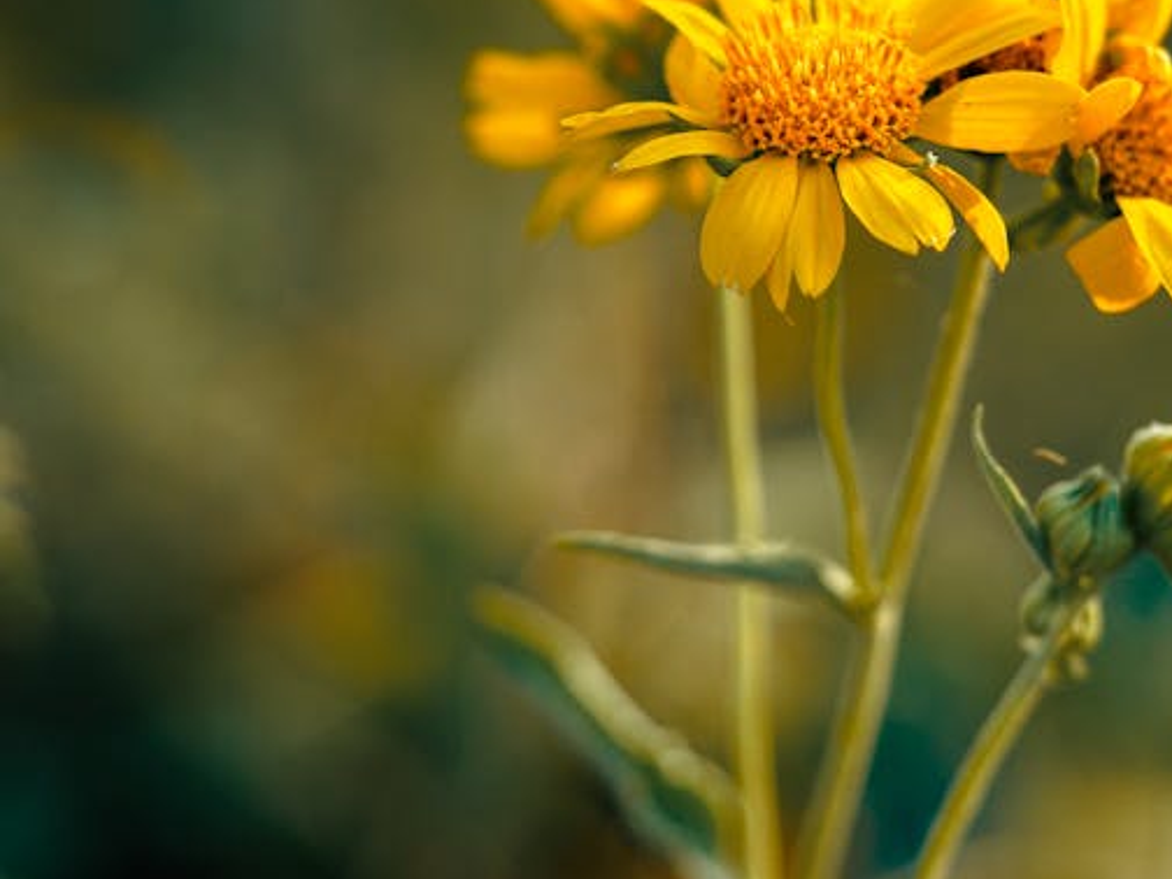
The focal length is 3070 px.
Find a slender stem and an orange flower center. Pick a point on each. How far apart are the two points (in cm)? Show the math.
Slender stem: at (870, 682), depth ≈ 25.0 cm
Orange flower center: at (822, 77), depth ≈ 23.6 cm
Difference across the image ≈ 4.8 cm
Depth difference = 25.0 − 23.6 = 1.4 cm
Distance = √(difference across the image² + depth difference²) = √(4.8² + 1.4²) = 5.0 cm
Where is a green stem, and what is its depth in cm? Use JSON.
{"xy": [752, 626], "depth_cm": 26.6}
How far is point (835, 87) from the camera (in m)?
0.24
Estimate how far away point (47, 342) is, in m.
0.38
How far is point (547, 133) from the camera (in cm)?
27.0
